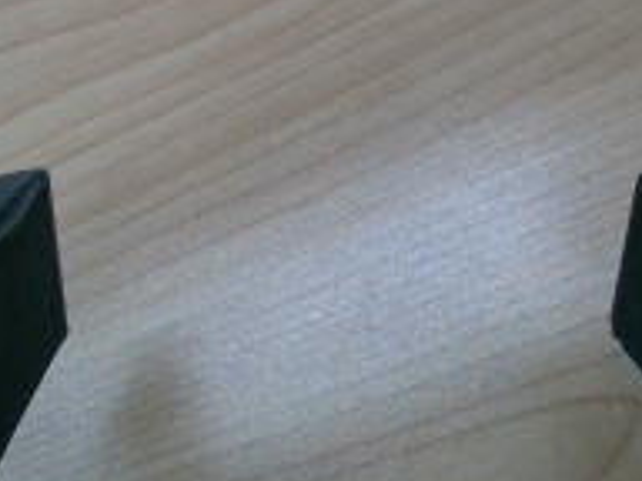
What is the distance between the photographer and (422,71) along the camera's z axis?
0.142 meters

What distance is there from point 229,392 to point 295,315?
0.017 metres

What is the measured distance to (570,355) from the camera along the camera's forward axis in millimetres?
118

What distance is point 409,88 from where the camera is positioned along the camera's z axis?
140mm

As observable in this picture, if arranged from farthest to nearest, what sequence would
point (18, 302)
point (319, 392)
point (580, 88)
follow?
1. point (580, 88)
2. point (319, 392)
3. point (18, 302)

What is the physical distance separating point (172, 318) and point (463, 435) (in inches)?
2.01

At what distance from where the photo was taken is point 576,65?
141 mm

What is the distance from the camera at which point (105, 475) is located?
0.113 meters

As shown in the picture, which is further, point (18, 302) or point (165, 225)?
point (165, 225)

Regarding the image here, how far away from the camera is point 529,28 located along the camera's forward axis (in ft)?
0.477

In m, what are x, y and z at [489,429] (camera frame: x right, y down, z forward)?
(0.026, 0.029, 0.114)

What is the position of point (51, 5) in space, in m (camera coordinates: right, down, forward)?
(-0.058, -0.051, 0.152)

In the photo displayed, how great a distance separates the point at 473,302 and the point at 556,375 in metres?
0.017

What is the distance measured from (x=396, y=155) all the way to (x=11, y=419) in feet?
0.262

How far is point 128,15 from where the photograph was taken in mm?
150

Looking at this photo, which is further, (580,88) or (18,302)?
(580,88)

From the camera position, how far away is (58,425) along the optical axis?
4.56 inches

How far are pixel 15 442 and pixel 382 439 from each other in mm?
59

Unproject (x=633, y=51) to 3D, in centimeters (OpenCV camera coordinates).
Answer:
(6.1, -3.7, 14.2)

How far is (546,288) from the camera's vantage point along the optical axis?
4.84 inches

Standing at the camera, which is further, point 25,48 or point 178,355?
point 25,48

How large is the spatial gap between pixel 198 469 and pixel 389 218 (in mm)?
53

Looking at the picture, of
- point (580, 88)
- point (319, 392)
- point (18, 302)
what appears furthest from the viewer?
point (580, 88)
